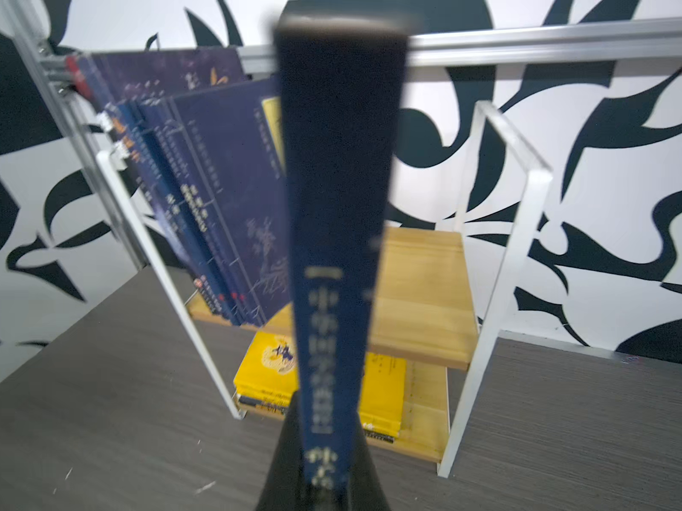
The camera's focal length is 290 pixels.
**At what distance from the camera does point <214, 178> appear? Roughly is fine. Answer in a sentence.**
Along the camera's viewing axis, point <214, 178> is 22 cm out.

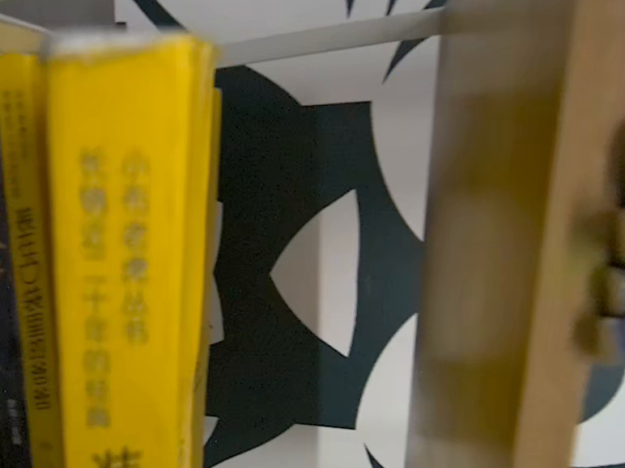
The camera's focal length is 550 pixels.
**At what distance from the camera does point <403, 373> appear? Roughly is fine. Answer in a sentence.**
Along the camera's viewing axis, point <403, 373> is 44 cm out.

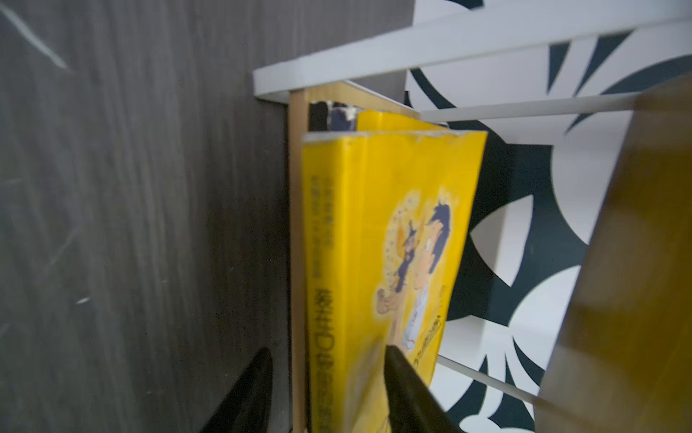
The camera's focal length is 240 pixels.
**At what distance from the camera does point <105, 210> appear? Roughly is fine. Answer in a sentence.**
Along the camera's viewing axis, point <105, 210> is 9 cm out.

